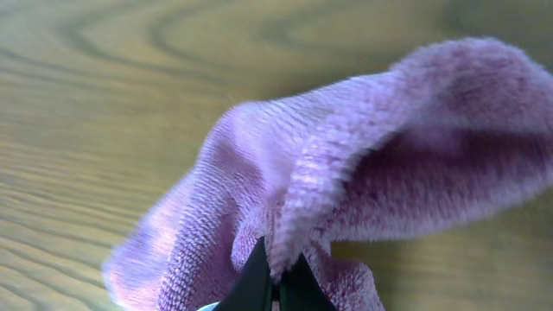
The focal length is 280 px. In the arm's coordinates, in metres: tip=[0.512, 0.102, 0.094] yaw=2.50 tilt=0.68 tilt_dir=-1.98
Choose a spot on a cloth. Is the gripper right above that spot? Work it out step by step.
Cloth: at (390, 155)
Spot straight below the gripper: (300, 238)
Error right in the picture ≈ 0.057 m
Error up in the picture ≈ 0.052 m
Picture right, in the arm's axes = (cos(yaw), sin(yaw)) = (cos(2.50), sin(2.50)) = (-0.801, 0.598)
Picture up, in the arm's axes = (-sin(yaw), cos(yaw)) = (-0.598, -0.801)
Move = error right × picture right + error up × picture up = 0.057 × (-0.801, 0.598) + 0.052 × (-0.598, -0.801) = (-0.077, -0.008) m
Goal = tip + move = (0.512, 0.102) + (-0.077, -0.008) = (0.435, 0.094) m
Distance to move = √((-0.077)² + (-0.008)²) = 0.077 m
Lined up (within 0.02 m)? 0.077 ≥ 0.02, so no
